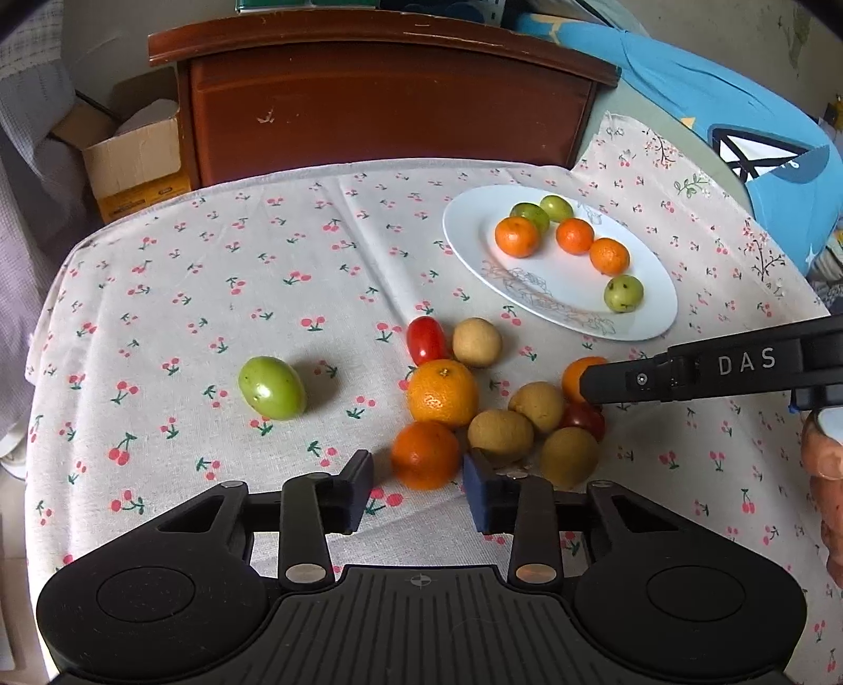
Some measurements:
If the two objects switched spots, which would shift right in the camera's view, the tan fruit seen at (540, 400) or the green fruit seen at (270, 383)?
the green fruit

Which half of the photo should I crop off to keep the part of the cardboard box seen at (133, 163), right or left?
right

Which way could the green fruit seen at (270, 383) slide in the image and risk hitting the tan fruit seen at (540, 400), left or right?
right

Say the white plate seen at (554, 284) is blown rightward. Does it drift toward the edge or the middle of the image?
the edge

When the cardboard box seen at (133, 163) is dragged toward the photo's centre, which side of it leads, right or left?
right

